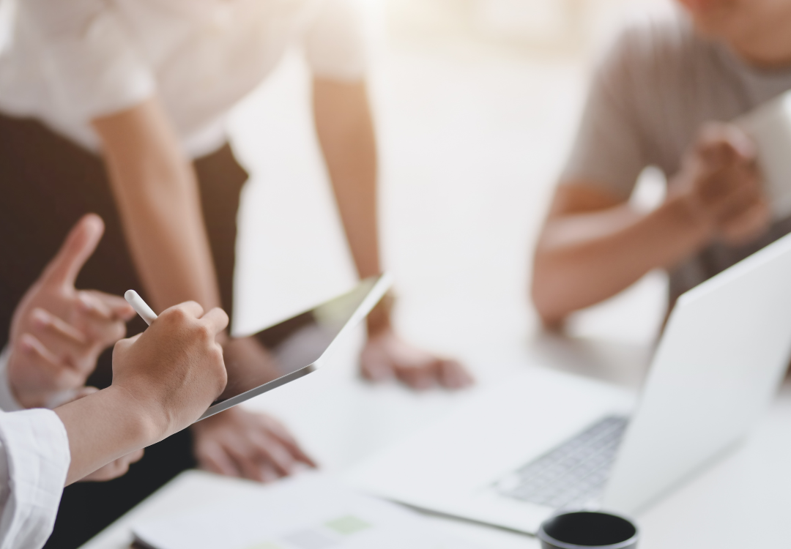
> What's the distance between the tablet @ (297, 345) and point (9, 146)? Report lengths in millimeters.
About 349 mm
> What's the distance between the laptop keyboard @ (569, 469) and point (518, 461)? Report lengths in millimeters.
About 55 mm
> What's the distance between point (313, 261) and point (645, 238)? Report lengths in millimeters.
About 498 mm
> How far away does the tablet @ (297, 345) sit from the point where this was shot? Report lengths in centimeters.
About 95.3 cm
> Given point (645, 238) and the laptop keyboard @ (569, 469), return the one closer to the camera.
The laptop keyboard @ (569, 469)
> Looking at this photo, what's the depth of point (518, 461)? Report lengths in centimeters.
About 117.1 cm
